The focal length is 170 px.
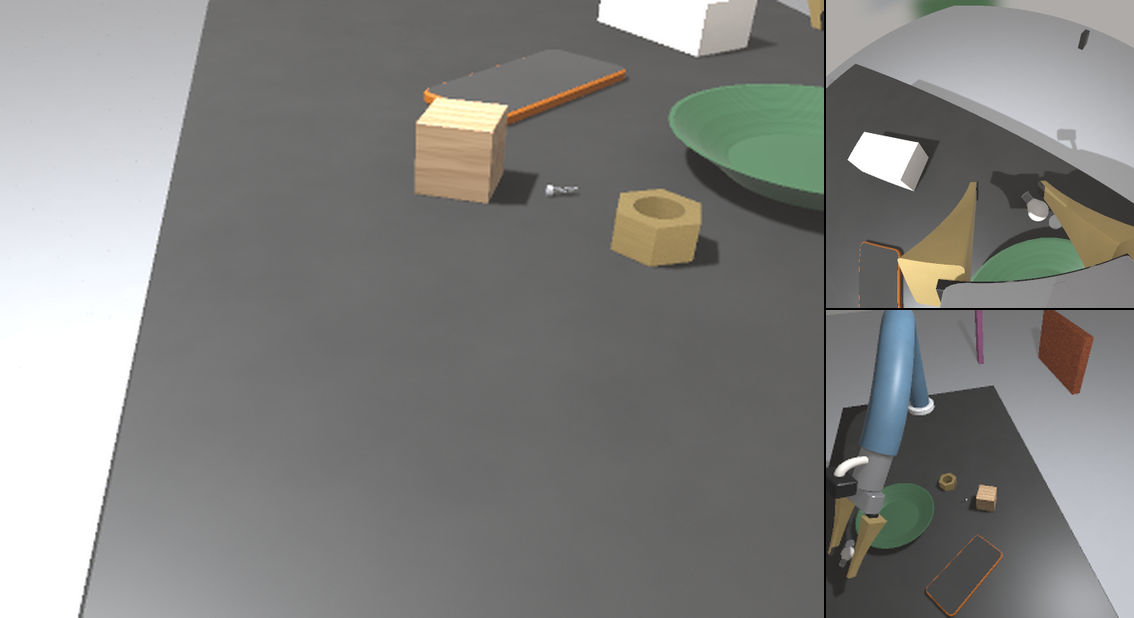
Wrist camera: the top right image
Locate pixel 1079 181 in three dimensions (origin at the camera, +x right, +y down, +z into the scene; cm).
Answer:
(14.1, 3.9, 21.2)

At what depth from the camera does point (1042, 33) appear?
2070 mm

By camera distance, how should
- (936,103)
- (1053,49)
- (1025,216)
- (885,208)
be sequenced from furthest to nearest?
(1053,49)
(936,103)
(885,208)
(1025,216)

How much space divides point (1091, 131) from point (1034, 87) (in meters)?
0.603

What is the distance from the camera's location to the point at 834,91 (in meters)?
0.452

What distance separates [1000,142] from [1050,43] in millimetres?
2335

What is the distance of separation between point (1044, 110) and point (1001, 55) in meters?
0.937

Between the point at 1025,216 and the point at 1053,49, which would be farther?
the point at 1053,49

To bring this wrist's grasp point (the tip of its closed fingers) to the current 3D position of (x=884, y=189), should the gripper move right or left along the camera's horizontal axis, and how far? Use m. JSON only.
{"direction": "left", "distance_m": 0.179}

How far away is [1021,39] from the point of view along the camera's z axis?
75.61 inches

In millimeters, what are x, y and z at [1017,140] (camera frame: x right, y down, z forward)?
(57, -20, 258)

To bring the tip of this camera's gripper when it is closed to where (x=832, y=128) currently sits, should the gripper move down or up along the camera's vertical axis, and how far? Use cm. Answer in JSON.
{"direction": "up", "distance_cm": 10.1}

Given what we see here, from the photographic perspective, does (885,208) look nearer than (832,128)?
Yes

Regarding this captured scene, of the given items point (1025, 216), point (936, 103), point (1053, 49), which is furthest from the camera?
point (1053, 49)

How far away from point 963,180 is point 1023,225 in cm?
10.0

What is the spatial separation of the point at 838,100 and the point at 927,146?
1.414 feet

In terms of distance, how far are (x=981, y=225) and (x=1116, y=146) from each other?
49.51 inches

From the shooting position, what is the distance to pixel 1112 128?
1049mm

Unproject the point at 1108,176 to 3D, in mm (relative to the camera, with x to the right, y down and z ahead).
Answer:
(805, 140, 868)

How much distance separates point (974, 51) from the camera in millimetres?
1780

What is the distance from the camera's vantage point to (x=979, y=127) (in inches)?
10.97

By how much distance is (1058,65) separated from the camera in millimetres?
1524

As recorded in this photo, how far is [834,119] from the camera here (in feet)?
1.162

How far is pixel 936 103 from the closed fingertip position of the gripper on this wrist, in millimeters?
230

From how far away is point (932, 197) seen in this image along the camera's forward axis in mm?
223

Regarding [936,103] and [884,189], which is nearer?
[884,189]

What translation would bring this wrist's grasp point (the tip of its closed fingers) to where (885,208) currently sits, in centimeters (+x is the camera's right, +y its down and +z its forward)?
(-17.0, 4.5, 4.5)
